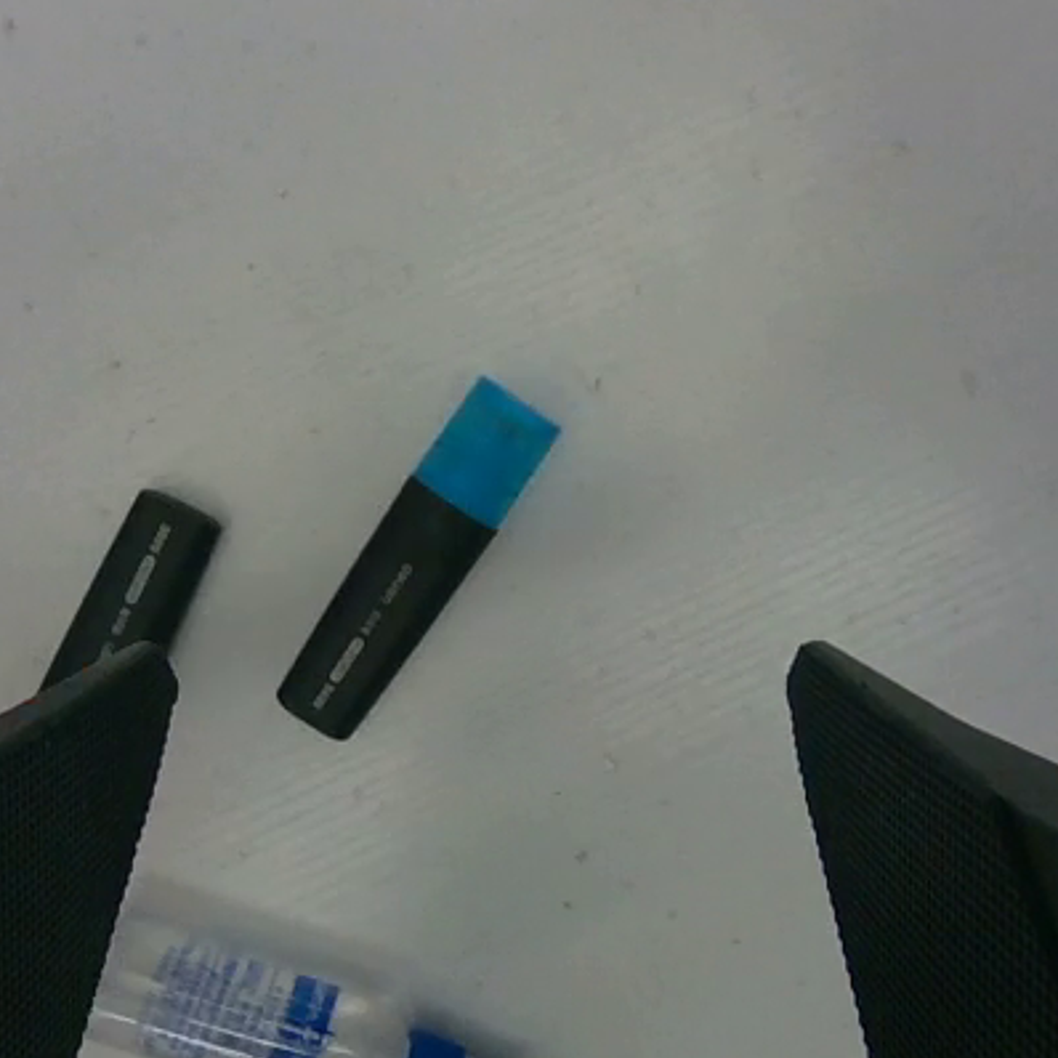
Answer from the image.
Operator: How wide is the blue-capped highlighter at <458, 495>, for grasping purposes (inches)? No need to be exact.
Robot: 1 inch
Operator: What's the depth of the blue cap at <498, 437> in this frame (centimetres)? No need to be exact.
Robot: 27 centimetres
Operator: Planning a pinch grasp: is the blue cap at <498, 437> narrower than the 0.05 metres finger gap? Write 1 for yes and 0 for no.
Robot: 1
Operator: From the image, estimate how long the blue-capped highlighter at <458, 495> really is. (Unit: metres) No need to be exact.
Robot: 0.10 metres
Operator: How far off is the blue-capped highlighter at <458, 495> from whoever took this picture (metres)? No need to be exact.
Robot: 0.27 metres
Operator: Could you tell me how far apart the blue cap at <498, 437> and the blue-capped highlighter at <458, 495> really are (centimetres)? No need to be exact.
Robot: 2 centimetres
